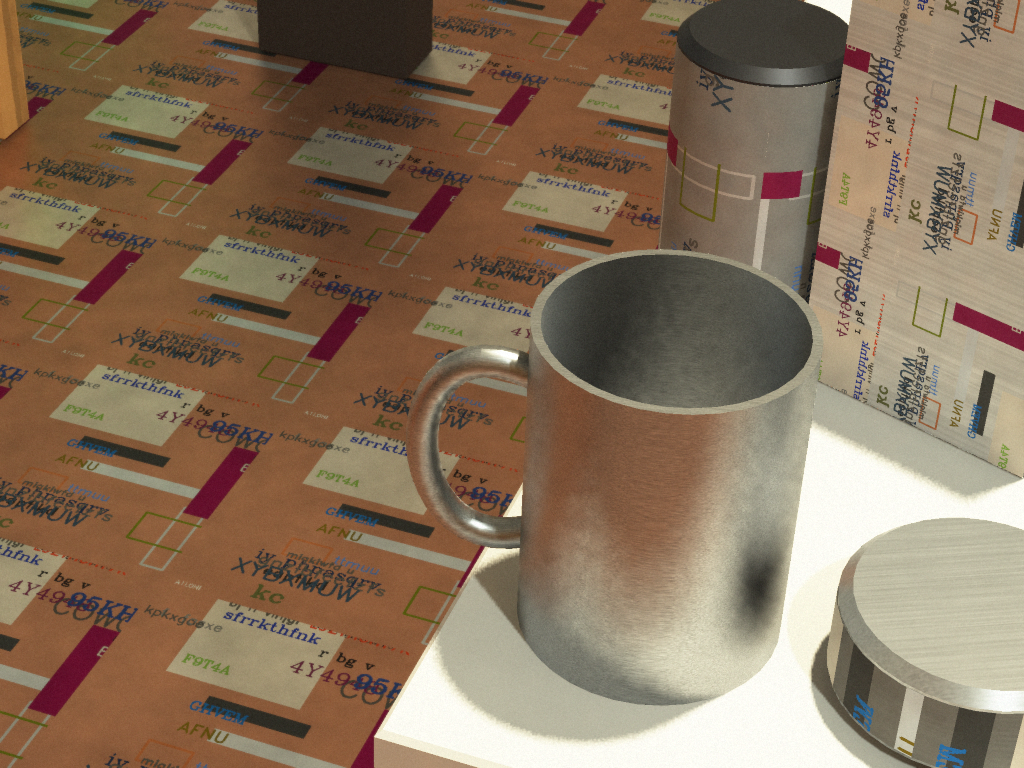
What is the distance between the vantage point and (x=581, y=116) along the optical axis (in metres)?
2.63

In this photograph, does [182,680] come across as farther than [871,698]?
Yes

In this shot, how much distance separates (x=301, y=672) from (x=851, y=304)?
3.728ft

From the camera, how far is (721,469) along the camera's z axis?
562 millimetres

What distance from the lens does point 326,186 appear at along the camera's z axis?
2464 millimetres

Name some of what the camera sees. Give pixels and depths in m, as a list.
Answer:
- mug [644, 486]: 0.565 m

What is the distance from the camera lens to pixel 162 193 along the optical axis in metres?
2.44

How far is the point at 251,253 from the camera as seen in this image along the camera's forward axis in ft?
7.66

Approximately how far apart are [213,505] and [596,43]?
3.621 ft

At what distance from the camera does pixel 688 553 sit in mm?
578

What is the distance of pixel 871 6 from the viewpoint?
66.4cm

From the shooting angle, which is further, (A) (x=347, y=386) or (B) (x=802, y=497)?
(A) (x=347, y=386)

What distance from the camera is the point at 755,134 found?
0.70 metres

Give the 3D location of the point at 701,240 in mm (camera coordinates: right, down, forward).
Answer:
(69, -52, 734)

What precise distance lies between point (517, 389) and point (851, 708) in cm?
153.8

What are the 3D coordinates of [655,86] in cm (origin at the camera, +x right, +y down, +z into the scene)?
(19.2, -39.8, 270.6)

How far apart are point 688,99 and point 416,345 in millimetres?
1495
